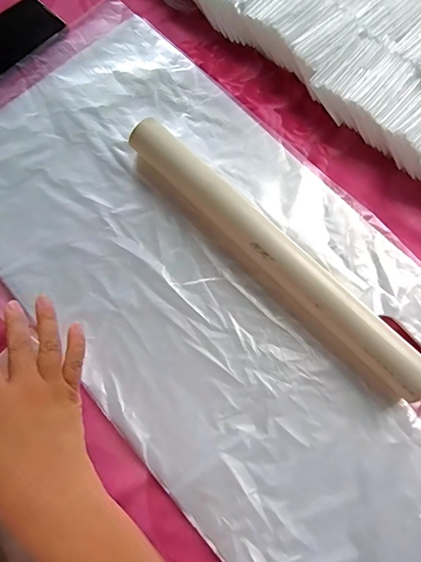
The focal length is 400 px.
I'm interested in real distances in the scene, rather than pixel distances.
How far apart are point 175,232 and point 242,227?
0.075m

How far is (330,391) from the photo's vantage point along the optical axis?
390 millimetres

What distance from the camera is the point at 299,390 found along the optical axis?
391 mm

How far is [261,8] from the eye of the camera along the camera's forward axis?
1.375 ft

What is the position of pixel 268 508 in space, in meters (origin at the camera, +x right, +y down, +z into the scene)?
(0.048, 0.181, 0.370)

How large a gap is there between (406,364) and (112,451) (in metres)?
0.263

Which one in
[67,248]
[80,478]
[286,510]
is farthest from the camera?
[67,248]

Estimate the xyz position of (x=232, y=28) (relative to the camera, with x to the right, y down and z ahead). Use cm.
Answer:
(2.6, -30.7, 44.3)

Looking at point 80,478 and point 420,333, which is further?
point 420,333

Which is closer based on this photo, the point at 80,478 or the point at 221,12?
the point at 80,478

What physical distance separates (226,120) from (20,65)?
250mm

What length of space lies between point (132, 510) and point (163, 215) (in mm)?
257

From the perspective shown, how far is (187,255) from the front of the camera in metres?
0.411

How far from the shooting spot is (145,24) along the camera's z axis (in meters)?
0.459

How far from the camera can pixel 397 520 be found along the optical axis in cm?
36.8

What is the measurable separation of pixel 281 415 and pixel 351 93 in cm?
33.4

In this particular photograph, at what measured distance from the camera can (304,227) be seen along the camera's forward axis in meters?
0.408

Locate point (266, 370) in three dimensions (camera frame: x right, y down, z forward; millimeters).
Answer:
(53, 78, 393)

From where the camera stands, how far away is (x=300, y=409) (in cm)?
38.9

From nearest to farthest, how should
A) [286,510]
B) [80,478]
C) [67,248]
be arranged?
[80,478]
[286,510]
[67,248]

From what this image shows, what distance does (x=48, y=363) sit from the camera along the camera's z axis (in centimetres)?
32.5

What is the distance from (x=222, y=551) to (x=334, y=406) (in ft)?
0.475
